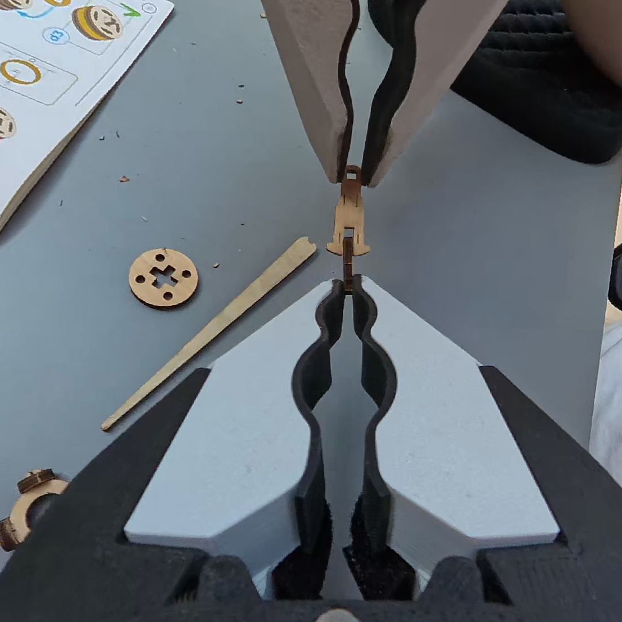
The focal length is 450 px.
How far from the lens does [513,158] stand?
25.3 cm

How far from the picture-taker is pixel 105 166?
19.0cm

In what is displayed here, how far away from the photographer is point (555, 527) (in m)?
0.061

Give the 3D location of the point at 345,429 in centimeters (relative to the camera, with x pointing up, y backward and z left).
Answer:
(-4.5, -16.9, -1.5)

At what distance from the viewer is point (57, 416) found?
0.495 feet

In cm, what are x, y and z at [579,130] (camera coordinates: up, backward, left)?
(10.5, -25.2, -15.8)

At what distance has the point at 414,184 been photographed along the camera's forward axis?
0.227 meters

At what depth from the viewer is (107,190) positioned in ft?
0.610

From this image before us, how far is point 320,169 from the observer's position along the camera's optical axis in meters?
0.215

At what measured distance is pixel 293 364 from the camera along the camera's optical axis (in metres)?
0.097

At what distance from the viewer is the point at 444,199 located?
22.7 cm
